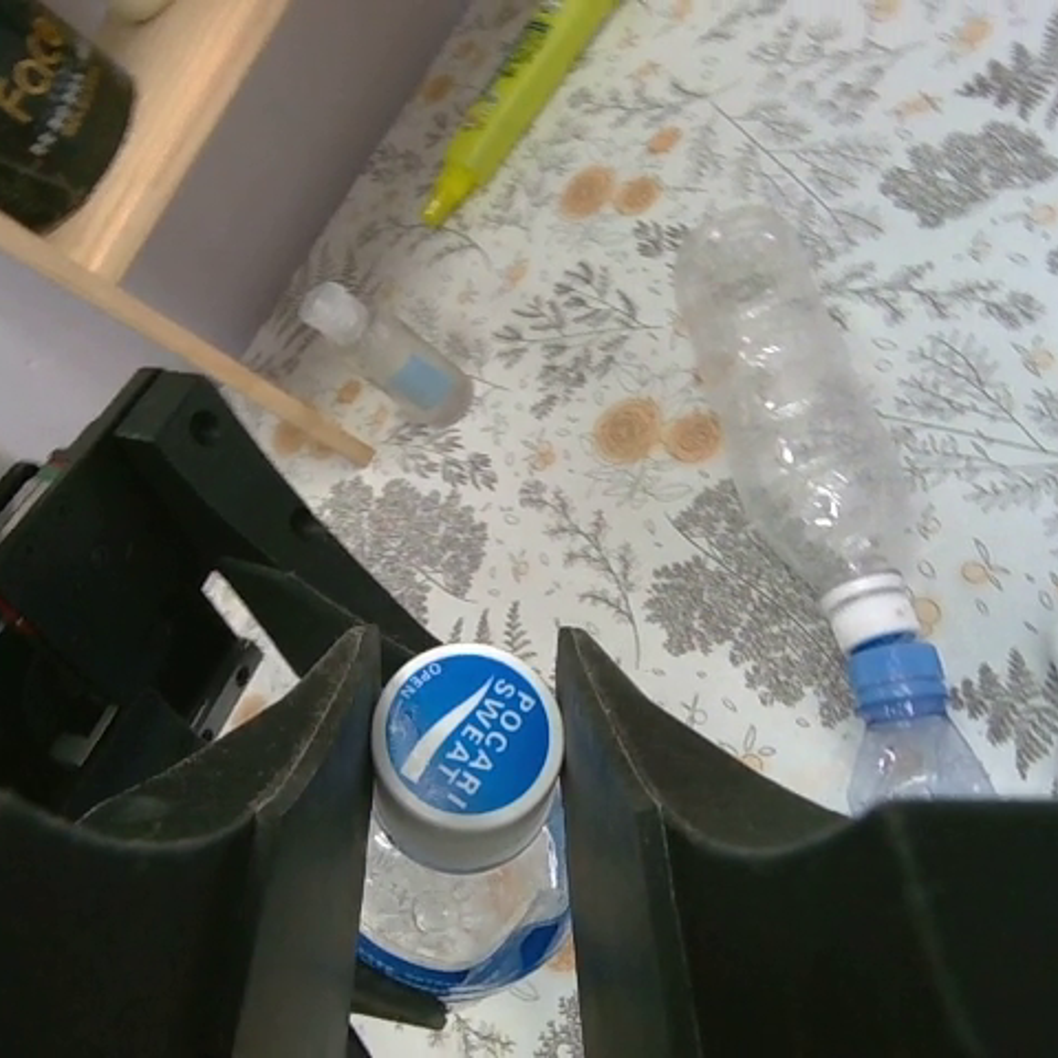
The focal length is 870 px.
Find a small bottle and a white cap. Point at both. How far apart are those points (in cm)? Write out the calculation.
Small bottle: pixel (393, 358), depth ≈ 49.5 cm
White cap: pixel (871, 607), depth ≈ 32.1 cm
Difference across the image ≈ 23.4 cm
Depth difference = 49.5 - 32.1 = 17.4 cm
Straight-line distance = sqrt(difference across the image^2 + depth difference^2) = sqrt(23.4^2 + 17.4^2) = 29.2 cm
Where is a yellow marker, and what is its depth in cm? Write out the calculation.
Position in the image: (549, 45)
Opposite edges: (487, 87), (534, 121)
Size in pixels = sqrt((534 - 487)^2 + (121 - 87)^2) = 58 px
True size ≈ 3.9 cm
Depth = focal length * true size / size in pixels = 870 * 3.9 / 58 = 58.5 cm
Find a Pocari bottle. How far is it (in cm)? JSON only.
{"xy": [466, 909], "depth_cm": 15.6}
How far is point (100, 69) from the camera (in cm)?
44.1
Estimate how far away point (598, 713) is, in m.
0.104
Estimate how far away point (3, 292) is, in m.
0.620
